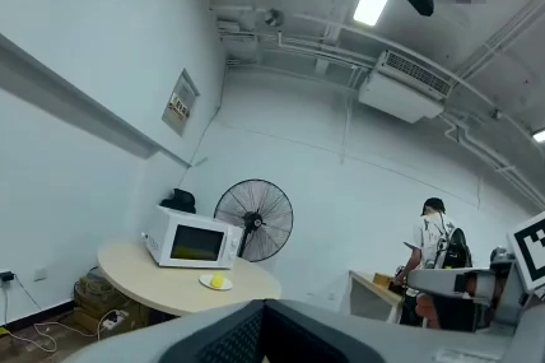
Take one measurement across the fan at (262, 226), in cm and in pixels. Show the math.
Actual span ~ 74.5 cm
Edges: (236, 185), (278, 250)
Apparent span = sqrt((278 - 236)**2 + (250 - 185)**2) = 77 px
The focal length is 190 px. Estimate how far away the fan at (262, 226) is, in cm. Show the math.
Depth = focal length * actual span / apparent span = 190 * 74.5 / 77 = 183.8 cm
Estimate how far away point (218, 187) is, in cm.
235.1
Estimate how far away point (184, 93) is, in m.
1.718
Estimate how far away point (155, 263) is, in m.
0.857
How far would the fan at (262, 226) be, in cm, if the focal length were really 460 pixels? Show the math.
Depth = focal length * actual span / apparent span = 460 * 74.5 / 77 = 445.1 cm
